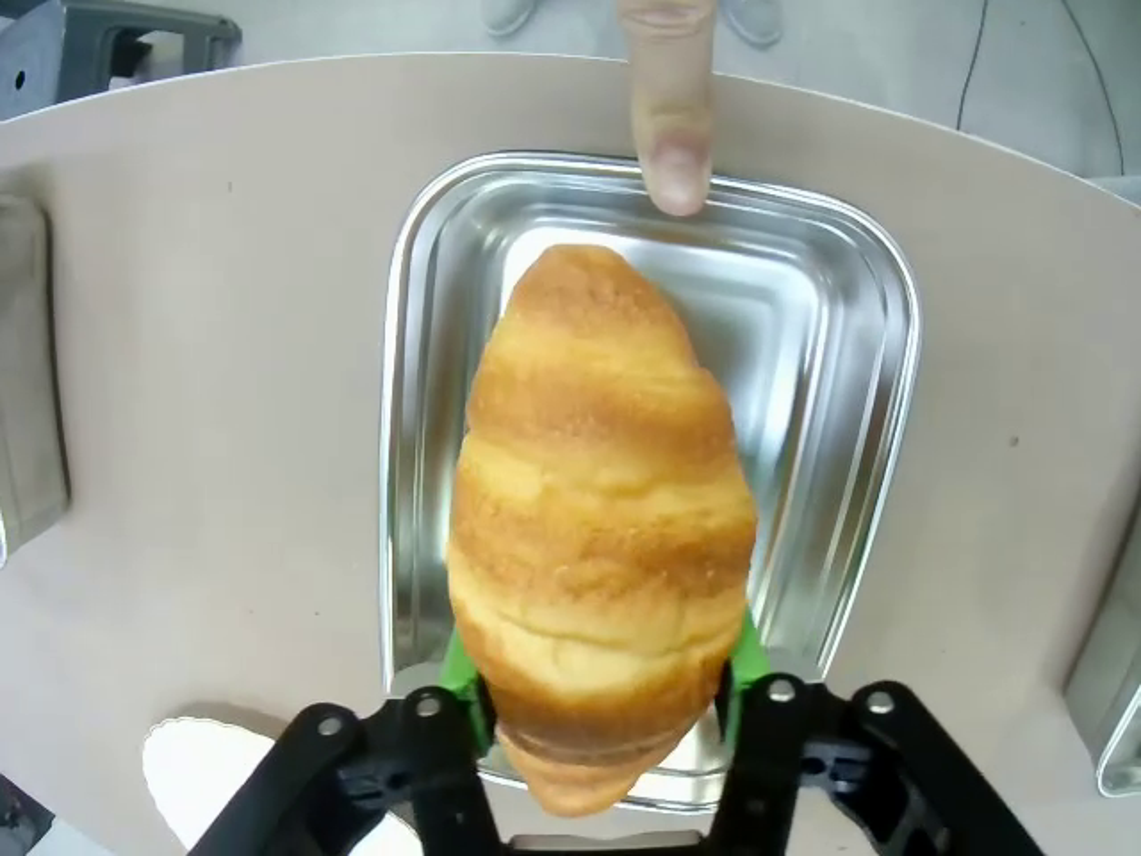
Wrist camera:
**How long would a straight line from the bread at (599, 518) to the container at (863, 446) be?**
8.8 centimetres

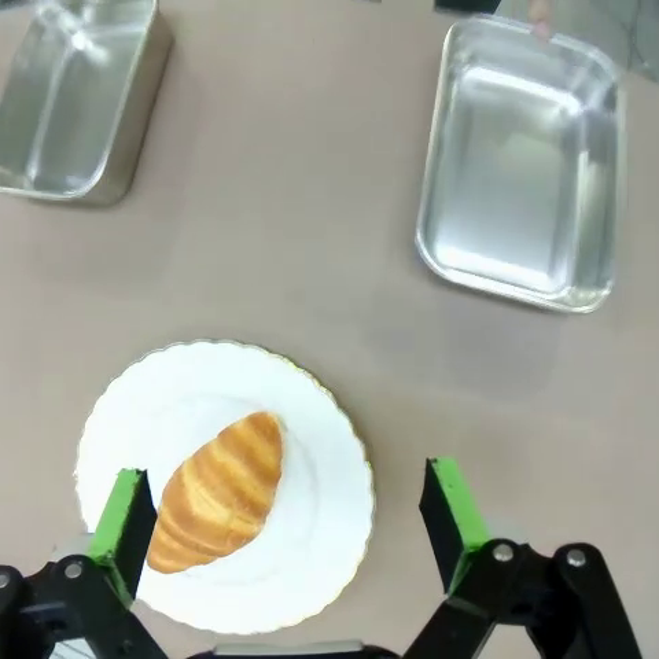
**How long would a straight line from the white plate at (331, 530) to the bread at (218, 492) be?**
8.3 centimetres

